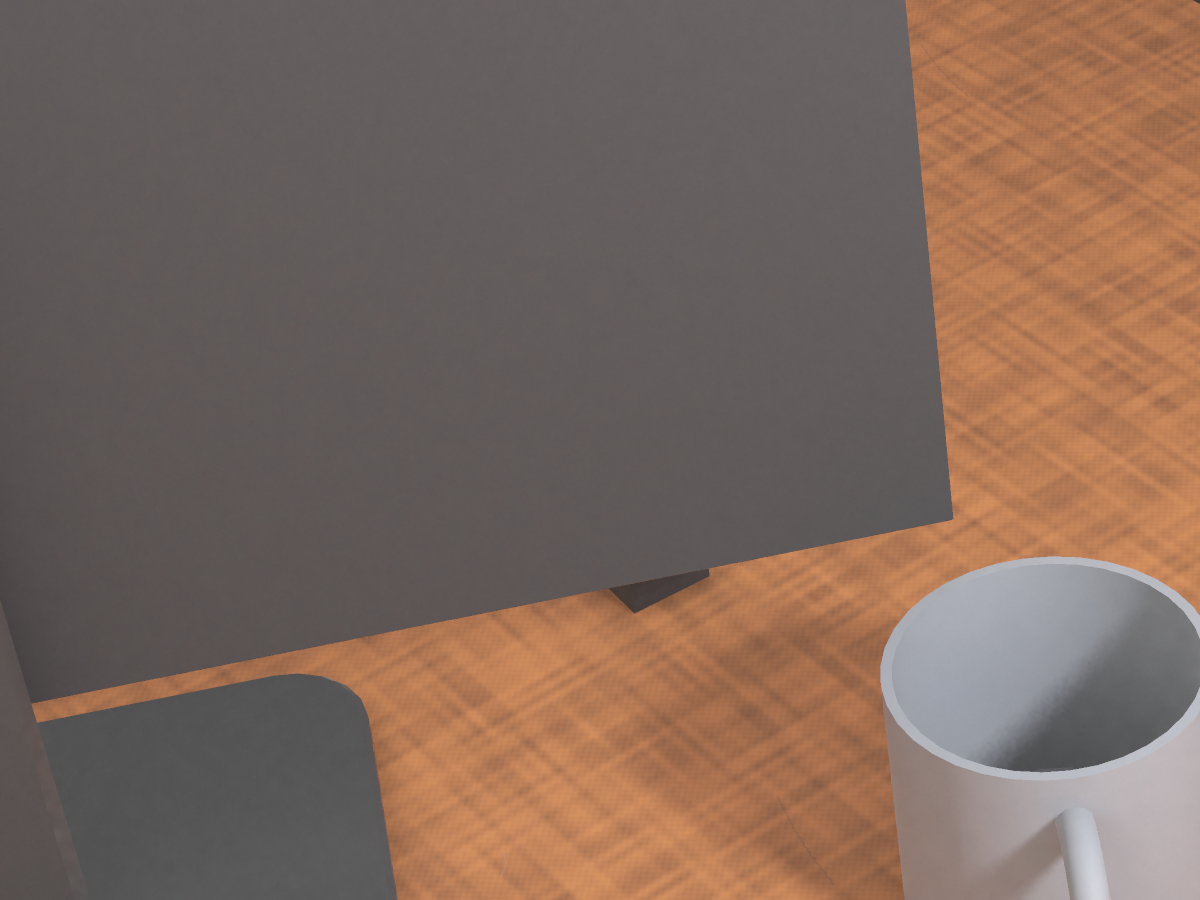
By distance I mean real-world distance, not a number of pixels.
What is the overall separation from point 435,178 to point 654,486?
11.4 centimetres

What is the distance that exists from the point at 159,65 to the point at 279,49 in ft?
0.093

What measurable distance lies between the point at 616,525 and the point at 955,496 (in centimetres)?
19.6

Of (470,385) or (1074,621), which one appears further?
(1074,621)

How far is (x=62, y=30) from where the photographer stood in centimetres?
86.8

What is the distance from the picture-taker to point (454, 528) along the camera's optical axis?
0.973 metres

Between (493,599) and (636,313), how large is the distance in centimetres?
9.6

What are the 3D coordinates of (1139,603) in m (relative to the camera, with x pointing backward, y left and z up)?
(-0.991, -0.143, -0.041)

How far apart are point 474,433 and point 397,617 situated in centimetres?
6.2

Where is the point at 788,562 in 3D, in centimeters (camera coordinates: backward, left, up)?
(-113.2, -5.7, -3.4)

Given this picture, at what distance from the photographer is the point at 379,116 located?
89.5cm

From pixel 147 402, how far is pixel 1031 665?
25.5cm

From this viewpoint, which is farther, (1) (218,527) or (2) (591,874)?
(2) (591,874)

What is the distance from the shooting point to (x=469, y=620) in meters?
1.131

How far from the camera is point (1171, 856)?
0.961m

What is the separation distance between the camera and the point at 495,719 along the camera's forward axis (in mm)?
1094

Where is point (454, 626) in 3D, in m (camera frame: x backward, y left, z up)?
(-1.129, 0.044, -0.053)

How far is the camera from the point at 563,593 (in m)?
0.992

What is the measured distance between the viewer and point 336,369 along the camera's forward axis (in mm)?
937

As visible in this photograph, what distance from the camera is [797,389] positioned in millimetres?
963
